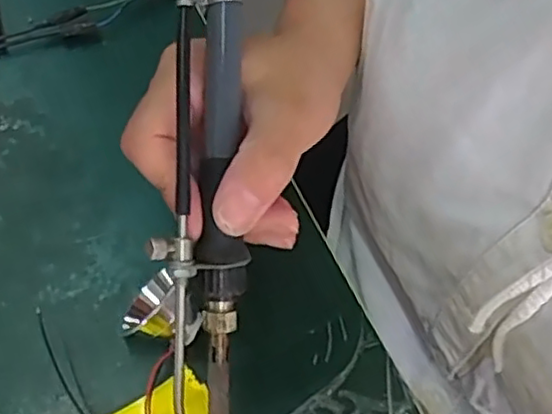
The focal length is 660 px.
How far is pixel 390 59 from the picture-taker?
0.944 feet

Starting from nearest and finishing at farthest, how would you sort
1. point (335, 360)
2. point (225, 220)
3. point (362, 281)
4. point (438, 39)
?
1. point (225, 220)
2. point (438, 39)
3. point (335, 360)
4. point (362, 281)

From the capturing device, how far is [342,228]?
40.9cm

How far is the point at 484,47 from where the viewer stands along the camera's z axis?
0.24 metres

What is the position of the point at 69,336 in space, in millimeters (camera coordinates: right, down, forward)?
(-96, 60, 306)

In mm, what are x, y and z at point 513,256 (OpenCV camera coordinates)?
(87, 18, 256)

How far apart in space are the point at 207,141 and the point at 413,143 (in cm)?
8.9

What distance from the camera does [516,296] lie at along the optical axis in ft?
0.83

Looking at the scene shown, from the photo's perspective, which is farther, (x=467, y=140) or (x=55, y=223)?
(x=55, y=223)

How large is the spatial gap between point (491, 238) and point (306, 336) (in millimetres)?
103

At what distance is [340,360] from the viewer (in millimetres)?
319

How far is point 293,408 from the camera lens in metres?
0.31

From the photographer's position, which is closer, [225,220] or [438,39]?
[225,220]

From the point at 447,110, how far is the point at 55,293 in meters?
0.20

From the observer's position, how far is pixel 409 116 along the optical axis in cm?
28.0

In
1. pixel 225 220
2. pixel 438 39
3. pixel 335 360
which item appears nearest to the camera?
pixel 225 220

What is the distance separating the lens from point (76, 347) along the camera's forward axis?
1.001 feet

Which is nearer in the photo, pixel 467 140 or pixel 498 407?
pixel 467 140

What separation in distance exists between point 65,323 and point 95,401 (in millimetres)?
38

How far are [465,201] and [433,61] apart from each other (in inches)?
2.21

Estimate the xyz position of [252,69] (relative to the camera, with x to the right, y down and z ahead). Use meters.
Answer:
(-0.009, -0.054, 0.257)

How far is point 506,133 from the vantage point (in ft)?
0.79

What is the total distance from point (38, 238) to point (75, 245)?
0.062 ft
